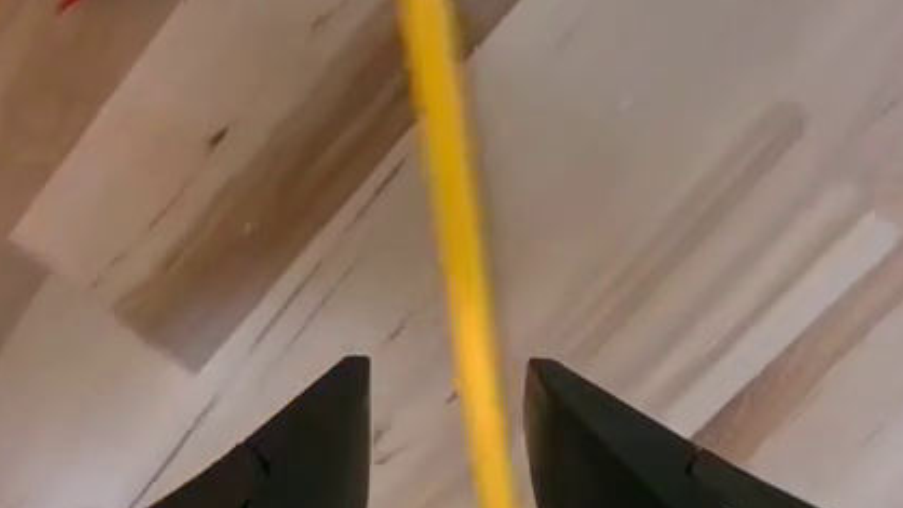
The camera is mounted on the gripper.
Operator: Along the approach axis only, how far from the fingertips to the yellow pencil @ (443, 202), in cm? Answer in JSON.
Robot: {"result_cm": 3.0}
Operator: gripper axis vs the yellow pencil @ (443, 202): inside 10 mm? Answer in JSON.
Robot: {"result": false}
